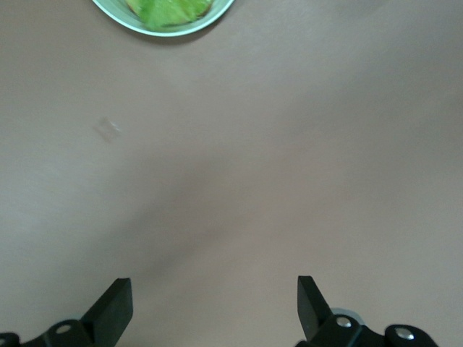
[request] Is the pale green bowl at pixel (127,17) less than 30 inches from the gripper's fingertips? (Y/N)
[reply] Y
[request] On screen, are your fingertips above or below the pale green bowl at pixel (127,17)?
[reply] below
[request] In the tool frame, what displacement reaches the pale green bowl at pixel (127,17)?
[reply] left by 4.4 inches, then up by 9.1 inches, then forward by 7.0 inches
